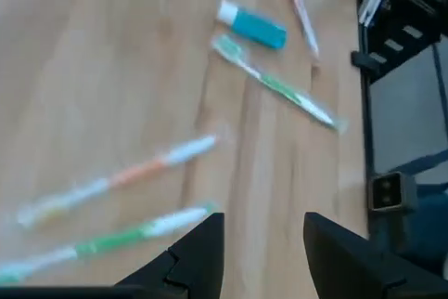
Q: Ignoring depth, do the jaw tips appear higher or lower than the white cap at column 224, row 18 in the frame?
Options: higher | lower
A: lower
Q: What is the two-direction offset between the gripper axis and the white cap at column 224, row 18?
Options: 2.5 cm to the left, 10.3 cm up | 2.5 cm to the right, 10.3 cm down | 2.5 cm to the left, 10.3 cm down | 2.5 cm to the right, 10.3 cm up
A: 2.5 cm to the left, 10.3 cm up
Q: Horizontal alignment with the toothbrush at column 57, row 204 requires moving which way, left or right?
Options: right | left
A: left
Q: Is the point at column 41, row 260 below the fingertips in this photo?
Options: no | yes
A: yes
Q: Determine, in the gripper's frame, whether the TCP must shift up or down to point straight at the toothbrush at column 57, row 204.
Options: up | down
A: down
